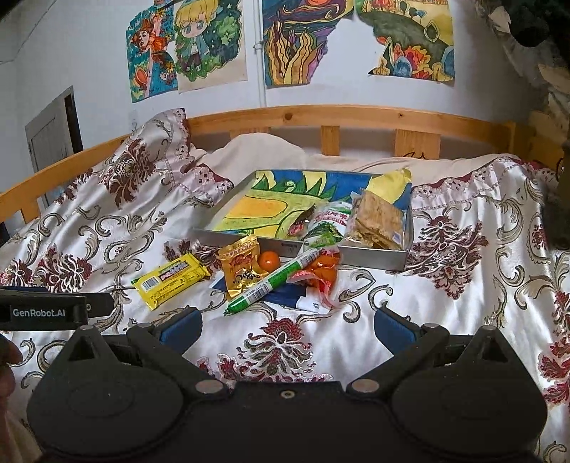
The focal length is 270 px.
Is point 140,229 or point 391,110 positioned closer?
point 140,229

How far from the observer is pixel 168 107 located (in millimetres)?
766

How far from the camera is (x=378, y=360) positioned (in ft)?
0.724

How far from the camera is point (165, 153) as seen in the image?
1.983 feet

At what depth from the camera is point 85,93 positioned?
818 mm

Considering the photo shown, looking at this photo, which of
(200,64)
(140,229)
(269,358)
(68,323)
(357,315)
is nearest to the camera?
(68,323)

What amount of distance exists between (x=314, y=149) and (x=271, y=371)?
57.9 centimetres

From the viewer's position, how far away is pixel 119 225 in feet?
1.516

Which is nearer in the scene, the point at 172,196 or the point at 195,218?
the point at 195,218

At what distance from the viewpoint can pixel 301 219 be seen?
45.8cm

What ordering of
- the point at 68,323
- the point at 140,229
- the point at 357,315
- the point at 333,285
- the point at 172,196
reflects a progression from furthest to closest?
the point at 172,196, the point at 140,229, the point at 333,285, the point at 357,315, the point at 68,323

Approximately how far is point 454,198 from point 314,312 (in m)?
0.353

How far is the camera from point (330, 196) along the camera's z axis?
533mm

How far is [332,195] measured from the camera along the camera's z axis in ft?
1.755

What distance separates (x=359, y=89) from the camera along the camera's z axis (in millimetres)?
597

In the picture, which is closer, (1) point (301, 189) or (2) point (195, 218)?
(2) point (195, 218)

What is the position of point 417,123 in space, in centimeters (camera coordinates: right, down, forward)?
(31.0, -29.6, 53.8)

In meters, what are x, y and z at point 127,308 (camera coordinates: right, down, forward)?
(-0.215, 0.084, 0.304)

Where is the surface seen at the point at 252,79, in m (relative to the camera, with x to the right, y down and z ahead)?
(-0.104, -0.479, 0.656)

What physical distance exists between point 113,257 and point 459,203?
640mm

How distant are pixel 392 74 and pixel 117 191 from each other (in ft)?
2.328

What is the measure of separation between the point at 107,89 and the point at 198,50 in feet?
1.649

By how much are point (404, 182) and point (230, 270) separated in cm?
36.4
